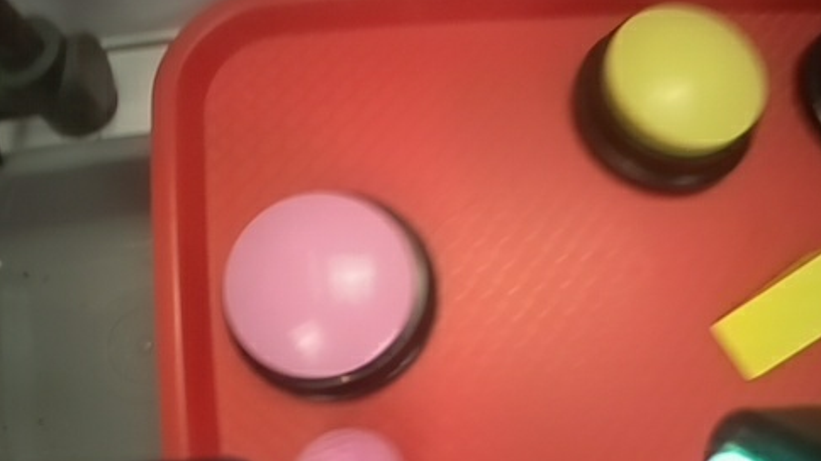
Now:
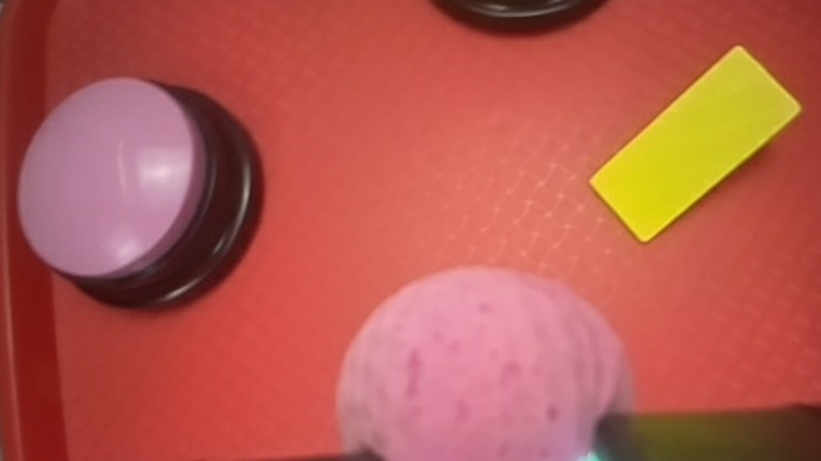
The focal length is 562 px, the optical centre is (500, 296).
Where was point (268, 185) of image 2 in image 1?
[442, 291]
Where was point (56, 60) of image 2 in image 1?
[218, 136]
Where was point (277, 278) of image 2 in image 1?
[446, 381]
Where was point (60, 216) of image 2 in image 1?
[272, 317]
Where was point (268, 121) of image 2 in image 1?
[441, 237]
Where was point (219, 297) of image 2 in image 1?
[392, 393]
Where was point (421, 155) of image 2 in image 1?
[574, 286]
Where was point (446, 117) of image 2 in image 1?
[596, 257]
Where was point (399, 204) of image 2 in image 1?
[555, 327]
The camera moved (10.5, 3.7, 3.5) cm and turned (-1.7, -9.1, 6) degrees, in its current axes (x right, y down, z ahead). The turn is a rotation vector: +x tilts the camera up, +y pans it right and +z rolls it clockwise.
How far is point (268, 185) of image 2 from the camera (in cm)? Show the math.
In image 1: (442, 291)
Lens distortion: small
Corrected for the turn = (442, 291) rotated by (1.7, 9.1, -6) degrees = (530, 276)
Parallax in x = 530 − 268 = 262 px
Pixels from centre = 530 − 500 = 30 px
Depth = (focal length × move right − pixels from centre × move ahead) / parallax = (562 × 10.5 − 30 × 3.5) / 262 = (5901 − 105) / 262 = 5796 / 262 = 22.1 cm
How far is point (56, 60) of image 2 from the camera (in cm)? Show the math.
In image 1: (218, 136)
Lens distortion: too large to triangulate
Depth ≈ 23.6 cm
